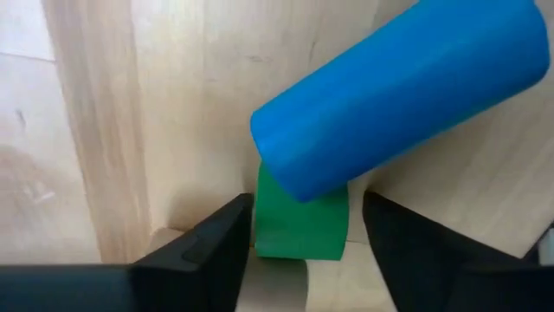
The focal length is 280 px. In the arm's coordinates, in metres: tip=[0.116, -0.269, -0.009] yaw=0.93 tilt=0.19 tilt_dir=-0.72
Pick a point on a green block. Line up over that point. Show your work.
Green block: at (298, 230)
Going straight down, the gripper lands at: (305, 207)
Offset right in the picture ≈ -0.004 m
Offset up in the picture ≈ 0.012 m (measured parallel to the ground, though from here the point appears below the landing spot)
Picture right, in the arm's axes = (cos(yaw), sin(yaw)) = (cos(0.93), sin(0.93)) = (0.598, 0.802)
Picture up, in the arm's axes = (-sin(yaw), cos(yaw)) = (-0.802, 0.598)
Move = offset right × picture right + offset up × picture up = -0.004 × (0.598, 0.802) + 0.012 × (-0.802, 0.598) = (-0.012, 0.004) m
Goal = tip + move = (0.116, -0.269) + (-0.012, 0.004) = (0.104, -0.265) m
Distance to move = √((-0.012)² + 0.004²) = 0.013 m
Already lined up (within 0.02 m)? 0.013 < 0.02, so yes
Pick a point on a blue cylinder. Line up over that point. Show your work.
Blue cylinder: at (398, 95)
Going straight down, the gripper lands at: (305, 207)
Offset right in the picture ≈ 0.014 m
Offset up in the picture ≈ 0.054 m
Picture right, in the arm's axes = (cos(yaw), sin(yaw)) = (cos(0.93), sin(0.93)) = (0.598, 0.802)
Picture up, in the arm's axes = (-sin(yaw), cos(yaw)) = (-0.802, 0.598)
Move = offset right × picture right + offset up × picture up = 0.014 × (0.598, 0.802) + 0.054 × (-0.802, 0.598) = (-0.035, 0.044) m
Goal = tip + move = (0.116, -0.269) + (-0.035, 0.044) = (0.081, -0.225) m
Distance to move = √((-0.035)² + 0.044²) = 0.056 m
Already lined up (within 0.02 m)? 0.056 ≥ 0.02, so no
